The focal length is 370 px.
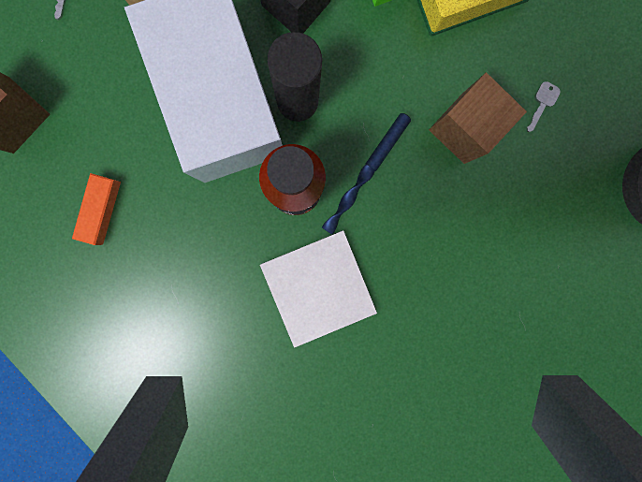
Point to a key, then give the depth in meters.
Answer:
[544, 101], 0.354 meters

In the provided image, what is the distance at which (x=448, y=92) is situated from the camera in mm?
353

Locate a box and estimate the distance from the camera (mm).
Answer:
(204, 80), 284 mm

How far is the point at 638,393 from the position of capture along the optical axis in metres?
0.368

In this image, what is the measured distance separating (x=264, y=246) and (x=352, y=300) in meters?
0.097

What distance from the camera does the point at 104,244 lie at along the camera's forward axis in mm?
344

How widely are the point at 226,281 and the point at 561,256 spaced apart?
323 millimetres

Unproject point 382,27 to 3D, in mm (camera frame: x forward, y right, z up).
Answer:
(349, 57, 200)

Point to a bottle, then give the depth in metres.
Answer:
[292, 179], 0.239 metres

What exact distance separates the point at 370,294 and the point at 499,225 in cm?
14.1

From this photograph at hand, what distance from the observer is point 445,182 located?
0.355m

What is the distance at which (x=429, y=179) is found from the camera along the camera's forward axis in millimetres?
354

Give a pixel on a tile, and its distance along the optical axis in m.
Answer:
(318,288), 0.346 m

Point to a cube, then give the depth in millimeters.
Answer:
[477, 120], 307 millimeters

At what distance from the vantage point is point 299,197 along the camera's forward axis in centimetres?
25.8

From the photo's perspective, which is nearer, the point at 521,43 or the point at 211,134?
the point at 211,134

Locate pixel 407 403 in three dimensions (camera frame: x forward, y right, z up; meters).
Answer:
(0.359, 0.084, -0.157)

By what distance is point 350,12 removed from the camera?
34.8cm

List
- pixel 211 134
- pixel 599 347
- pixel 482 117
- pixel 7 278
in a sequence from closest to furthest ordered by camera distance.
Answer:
1. pixel 211 134
2. pixel 482 117
3. pixel 7 278
4. pixel 599 347

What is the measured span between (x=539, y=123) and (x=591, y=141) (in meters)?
0.055

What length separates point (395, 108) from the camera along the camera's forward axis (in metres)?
0.352

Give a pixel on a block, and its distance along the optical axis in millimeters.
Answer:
(95, 210), 328 millimeters
